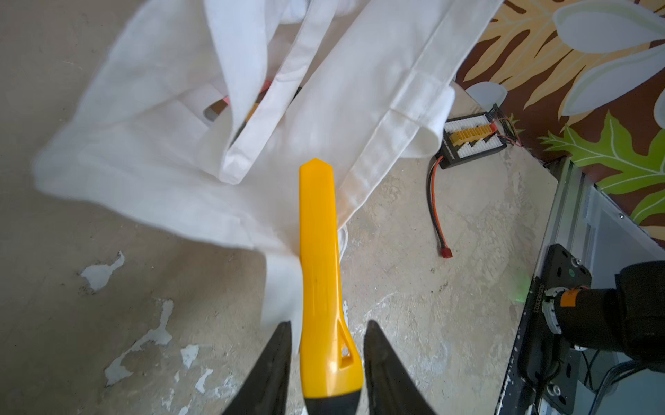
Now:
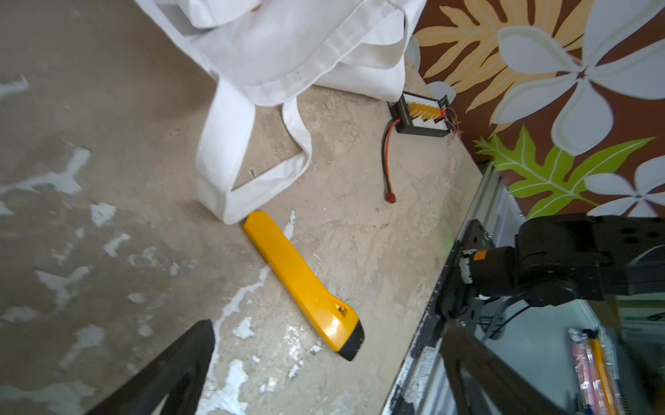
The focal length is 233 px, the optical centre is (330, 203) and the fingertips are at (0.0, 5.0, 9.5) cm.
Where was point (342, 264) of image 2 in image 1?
[403, 345]
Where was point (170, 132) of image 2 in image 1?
[228, 259]
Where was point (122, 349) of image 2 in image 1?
out of view
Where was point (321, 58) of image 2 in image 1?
[351, 188]
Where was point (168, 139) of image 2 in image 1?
[227, 266]
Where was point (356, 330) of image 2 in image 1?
out of view
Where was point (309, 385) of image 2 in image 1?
out of view
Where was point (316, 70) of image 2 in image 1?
[349, 204]
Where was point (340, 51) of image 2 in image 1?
[369, 182]
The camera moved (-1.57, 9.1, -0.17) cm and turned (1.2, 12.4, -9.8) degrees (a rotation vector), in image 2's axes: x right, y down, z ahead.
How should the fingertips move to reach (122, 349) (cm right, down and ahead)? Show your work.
Same point in image 1: out of view, so can't triangulate
Estimated depth ≈ 14.9 cm
Right of the camera ≈ -13.3 cm
Down from the camera ≈ 8.7 cm
Offset = (right, down, depth) − fingertips = (-13.3, 8.7, 14.9) − (0.0, 5.0, 9.5) = (-13.3, 3.7, 5.4) cm
Would the fingertips close on that exact spot? no
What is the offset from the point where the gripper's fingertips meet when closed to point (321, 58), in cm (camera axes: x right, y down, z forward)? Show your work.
Same point in image 1: (351, 188)
Lens distortion: small
Corrected for the turn = (351, 188) rotated by (-1.2, -12.4, 9.8) degrees = (302, 192)
Parallax in y = 192 − 58 = 134 px
Pixels from centre = 192 − 203 = -11 px
Depth = (focal length × move down − pixels from centre × move ahead) ÷ parallax = (233 × 9.1 − (-11) × (-0.17)) ÷ 134 = (2120.3 − 1.87) ÷ 134 = 2118.43 ÷ 134 = 15.8 cm
Right of the camera ≈ -0.6 cm
Down from the camera ≈ -9.3 cm
Offset = (right, down, depth) − fingertips = (-0.6, -9.3, 15.8) − (0.0, 5.0, 9.5) = (-0.6, -14.3, 6.3) cm
Would the fingertips close on that exact spot? no
